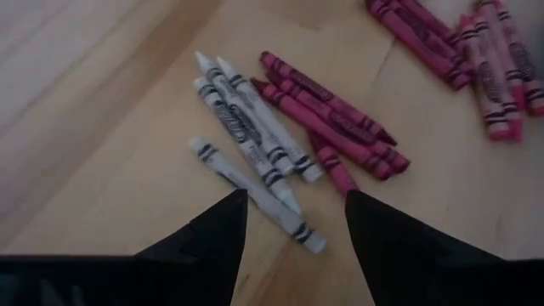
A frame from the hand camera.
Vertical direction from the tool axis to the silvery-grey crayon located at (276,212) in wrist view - down
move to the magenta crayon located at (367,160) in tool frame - right by 37 mm / up by 5 mm / forward by 34 mm
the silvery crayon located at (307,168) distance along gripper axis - 30 mm
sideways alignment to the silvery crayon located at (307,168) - right by 6 mm
